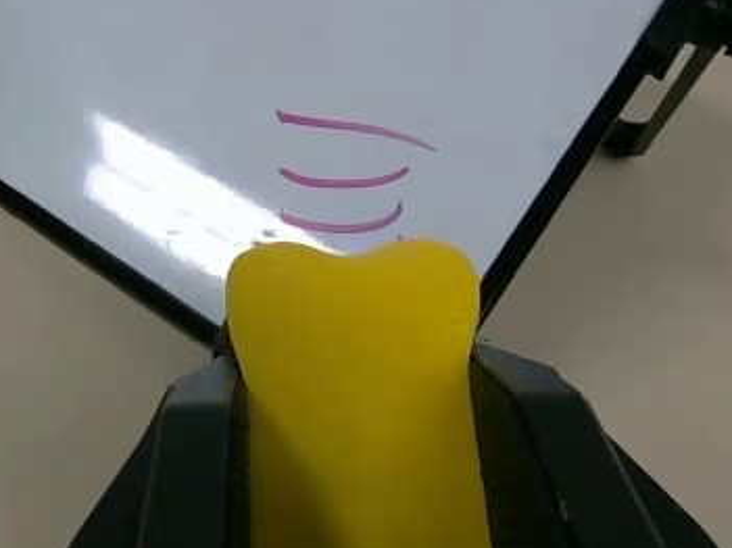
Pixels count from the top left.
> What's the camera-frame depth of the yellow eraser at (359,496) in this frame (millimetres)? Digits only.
86
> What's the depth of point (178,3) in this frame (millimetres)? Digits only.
215
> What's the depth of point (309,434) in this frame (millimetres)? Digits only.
89
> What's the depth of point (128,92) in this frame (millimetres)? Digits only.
211
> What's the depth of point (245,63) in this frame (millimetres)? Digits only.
209
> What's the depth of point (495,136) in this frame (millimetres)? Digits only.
196
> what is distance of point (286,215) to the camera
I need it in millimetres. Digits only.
200
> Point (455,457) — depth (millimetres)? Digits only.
90
